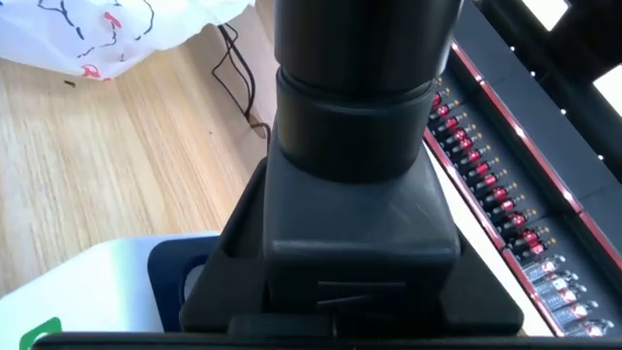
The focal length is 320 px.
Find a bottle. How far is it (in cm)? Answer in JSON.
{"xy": [536, 270], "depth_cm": 150.1}
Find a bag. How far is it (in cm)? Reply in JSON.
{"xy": [85, 38], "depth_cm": 17.5}
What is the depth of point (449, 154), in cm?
164.5
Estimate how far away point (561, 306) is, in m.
1.454
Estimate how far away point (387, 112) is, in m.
0.062
